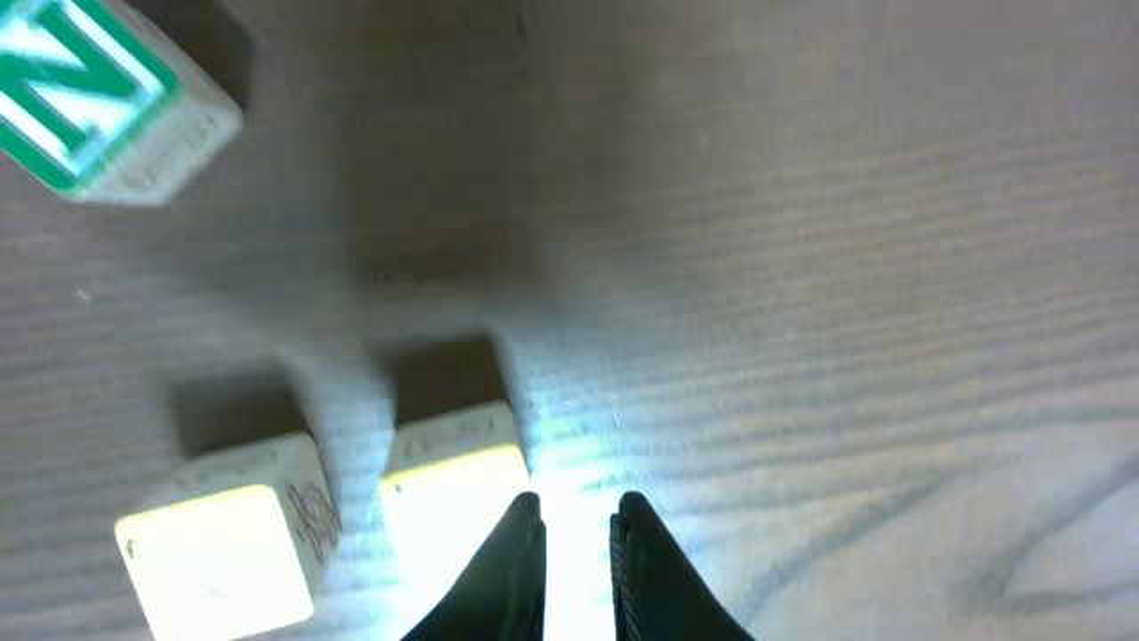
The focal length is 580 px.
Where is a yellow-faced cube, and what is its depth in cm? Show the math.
Pixel: (456, 474)
Endpoints: (385, 516), (528, 478)
Apparent size = sqrt((528 - 385)^2 + (516 - 478)^2) = 148 px
Real size ≈ 3.0 cm
Distance from the camera = focal length * real size / apparent size = 580 * 3.0 / 148 = 11.8 cm
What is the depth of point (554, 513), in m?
0.157
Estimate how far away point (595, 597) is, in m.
0.164
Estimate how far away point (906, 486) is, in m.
0.178
